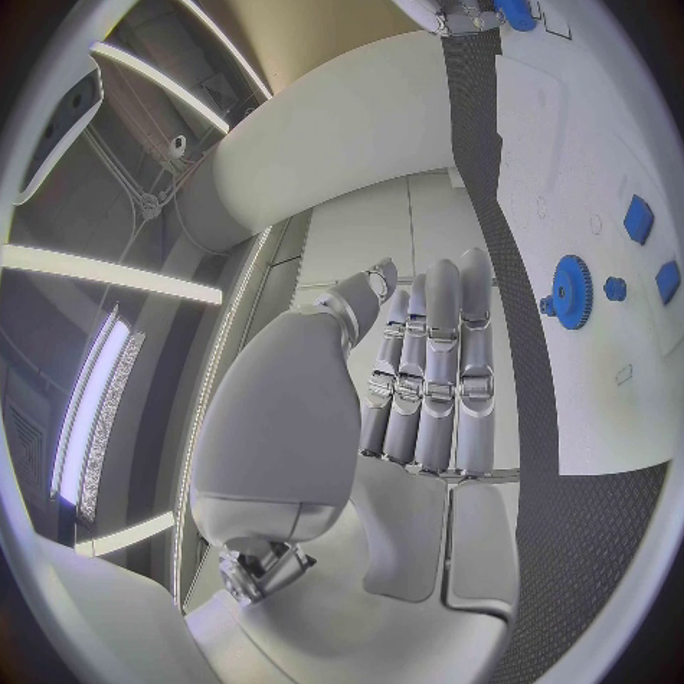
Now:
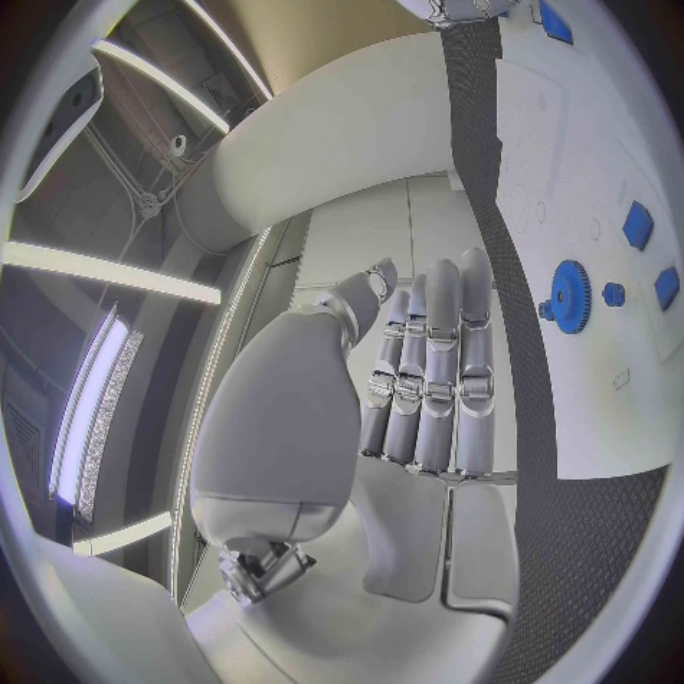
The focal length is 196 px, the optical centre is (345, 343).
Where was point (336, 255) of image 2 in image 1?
[336, 254]
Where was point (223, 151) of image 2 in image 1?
[223, 151]
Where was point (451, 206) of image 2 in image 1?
[451, 204]
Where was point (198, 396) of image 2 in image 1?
[199, 397]
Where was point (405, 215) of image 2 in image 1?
[405, 213]
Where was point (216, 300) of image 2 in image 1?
[217, 300]
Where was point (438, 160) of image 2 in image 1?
[438, 157]
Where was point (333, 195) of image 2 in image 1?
[333, 194]
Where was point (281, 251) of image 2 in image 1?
[281, 251]
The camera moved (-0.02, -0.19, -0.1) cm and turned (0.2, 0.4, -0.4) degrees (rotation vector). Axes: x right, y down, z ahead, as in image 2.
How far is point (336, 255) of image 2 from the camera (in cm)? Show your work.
Same point in image 1: (336, 254)
Lens distortion: too large to triangulate
Depth by eye ≈ 141.5 cm
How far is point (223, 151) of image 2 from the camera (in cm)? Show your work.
Same point in image 1: (223, 151)
Lens distortion: too large to triangulate
Depth by eye ≈ 103.9 cm
